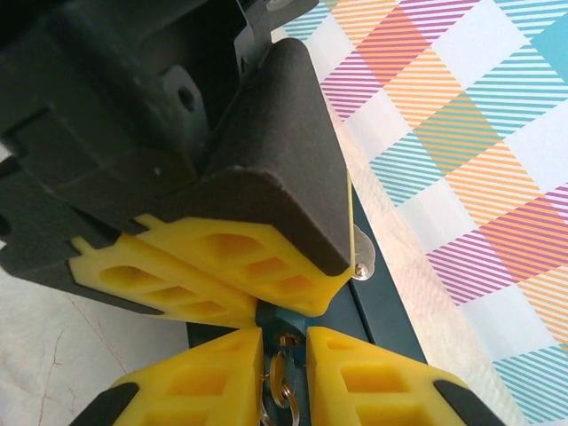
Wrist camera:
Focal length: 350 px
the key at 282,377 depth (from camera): 0.088 m
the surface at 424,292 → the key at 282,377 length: 0.421 m
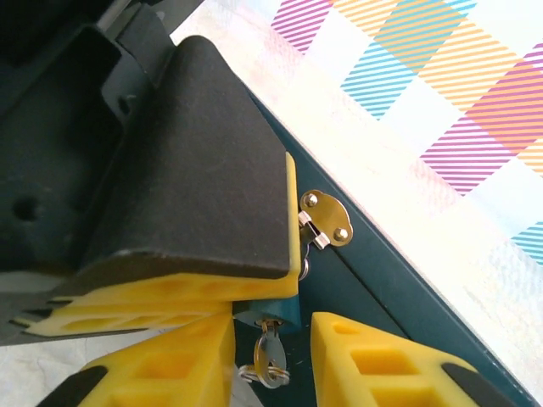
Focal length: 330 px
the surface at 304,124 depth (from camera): 0.408 m
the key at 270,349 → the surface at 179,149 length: 0.066 m
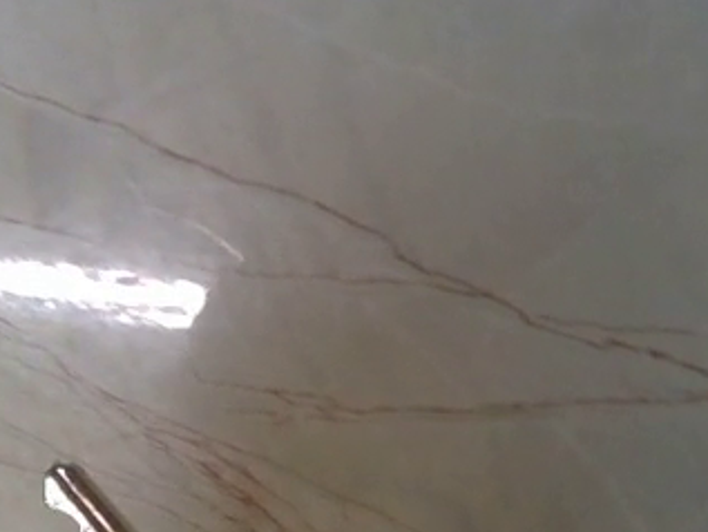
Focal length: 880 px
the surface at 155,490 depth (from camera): 0.085 m
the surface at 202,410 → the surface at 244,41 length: 0.033 m
